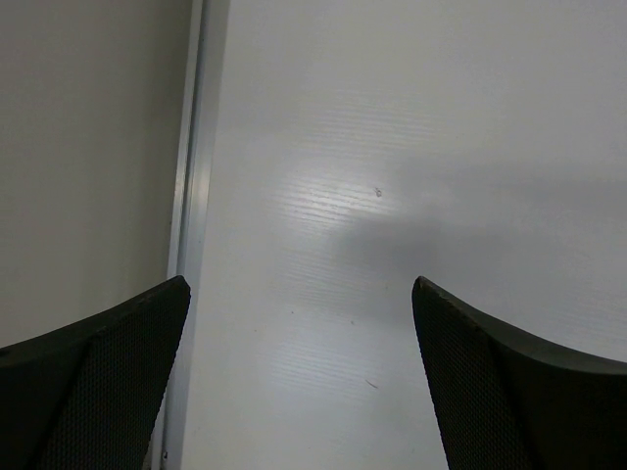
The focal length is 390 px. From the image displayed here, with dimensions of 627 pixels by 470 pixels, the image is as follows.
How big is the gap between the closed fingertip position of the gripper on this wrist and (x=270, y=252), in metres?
0.203

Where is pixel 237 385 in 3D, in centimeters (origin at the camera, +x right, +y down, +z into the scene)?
(-7.3, 14.1, 36.9)

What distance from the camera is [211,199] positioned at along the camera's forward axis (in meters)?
0.358

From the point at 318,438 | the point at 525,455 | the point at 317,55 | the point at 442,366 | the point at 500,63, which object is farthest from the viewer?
the point at 318,438

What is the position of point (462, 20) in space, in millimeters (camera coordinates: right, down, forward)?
(117, -171, 298)

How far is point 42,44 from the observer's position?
38.1 cm

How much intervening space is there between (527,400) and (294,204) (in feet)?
0.938

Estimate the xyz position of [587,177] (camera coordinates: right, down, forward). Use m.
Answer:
(0.207, -0.046, 0.288)

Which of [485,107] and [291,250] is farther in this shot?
[291,250]

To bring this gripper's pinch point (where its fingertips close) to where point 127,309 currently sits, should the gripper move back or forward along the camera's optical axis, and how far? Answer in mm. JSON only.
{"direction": "back", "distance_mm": 44}

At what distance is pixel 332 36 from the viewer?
1.053ft

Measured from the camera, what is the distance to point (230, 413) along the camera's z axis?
0.373 meters

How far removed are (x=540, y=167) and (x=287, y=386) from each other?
284 millimetres

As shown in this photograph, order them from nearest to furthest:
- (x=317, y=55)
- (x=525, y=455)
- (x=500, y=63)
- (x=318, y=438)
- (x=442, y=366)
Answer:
1. (x=525, y=455)
2. (x=442, y=366)
3. (x=500, y=63)
4. (x=317, y=55)
5. (x=318, y=438)

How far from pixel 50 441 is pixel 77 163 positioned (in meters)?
0.383

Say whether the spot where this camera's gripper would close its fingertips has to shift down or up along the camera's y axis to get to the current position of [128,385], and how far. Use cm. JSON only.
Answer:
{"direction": "down", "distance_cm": 2.2}

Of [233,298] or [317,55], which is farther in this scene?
[233,298]

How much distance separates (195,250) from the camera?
367mm

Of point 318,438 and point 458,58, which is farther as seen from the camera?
point 318,438

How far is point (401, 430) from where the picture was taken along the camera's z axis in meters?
0.337

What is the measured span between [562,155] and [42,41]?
0.488 m

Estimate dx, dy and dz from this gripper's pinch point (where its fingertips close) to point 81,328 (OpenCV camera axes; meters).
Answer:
(-0.050, 0.005, -0.057)

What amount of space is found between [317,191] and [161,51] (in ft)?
0.655

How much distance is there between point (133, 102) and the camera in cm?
36.4

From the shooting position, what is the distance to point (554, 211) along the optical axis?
295 mm

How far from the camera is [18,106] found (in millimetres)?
394

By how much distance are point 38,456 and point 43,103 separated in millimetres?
427
